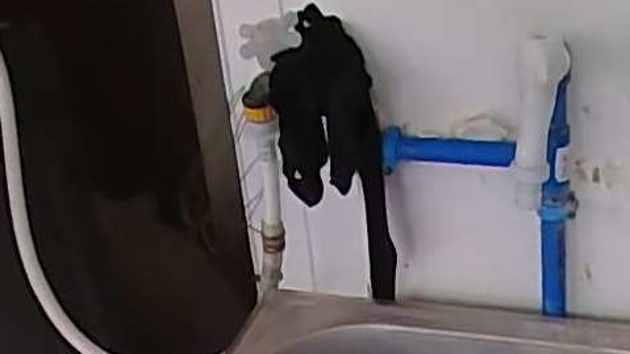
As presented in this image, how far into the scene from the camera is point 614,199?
0.675 metres

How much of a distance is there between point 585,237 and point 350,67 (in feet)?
0.791

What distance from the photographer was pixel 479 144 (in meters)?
0.670

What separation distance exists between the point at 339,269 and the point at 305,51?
46.9cm

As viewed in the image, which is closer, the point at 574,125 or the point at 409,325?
the point at 574,125

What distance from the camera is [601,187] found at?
0.672 m

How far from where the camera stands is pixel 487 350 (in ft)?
2.305

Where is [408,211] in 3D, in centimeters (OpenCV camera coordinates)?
(8.2, 3.0, 73.6)

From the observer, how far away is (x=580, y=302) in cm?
71.4

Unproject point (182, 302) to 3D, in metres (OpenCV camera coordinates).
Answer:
(-0.211, 0.198, 1.346)

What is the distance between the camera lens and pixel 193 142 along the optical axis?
1.833 metres

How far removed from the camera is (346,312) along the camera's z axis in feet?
2.455

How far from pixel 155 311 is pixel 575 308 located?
30.54 inches

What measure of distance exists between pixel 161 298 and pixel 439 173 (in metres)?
0.758

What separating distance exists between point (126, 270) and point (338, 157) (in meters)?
0.784

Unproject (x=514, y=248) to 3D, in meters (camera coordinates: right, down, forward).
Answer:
(0.172, 0.061, 0.718)

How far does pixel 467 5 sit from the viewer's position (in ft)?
2.641

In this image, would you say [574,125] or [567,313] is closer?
[574,125]

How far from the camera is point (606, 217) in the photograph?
2.244 feet

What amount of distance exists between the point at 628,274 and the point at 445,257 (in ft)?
0.516

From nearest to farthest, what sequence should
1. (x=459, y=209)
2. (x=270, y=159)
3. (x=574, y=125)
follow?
1. (x=574, y=125)
2. (x=459, y=209)
3. (x=270, y=159)

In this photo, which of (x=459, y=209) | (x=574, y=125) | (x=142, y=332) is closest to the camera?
(x=574, y=125)

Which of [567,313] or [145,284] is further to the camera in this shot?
[145,284]
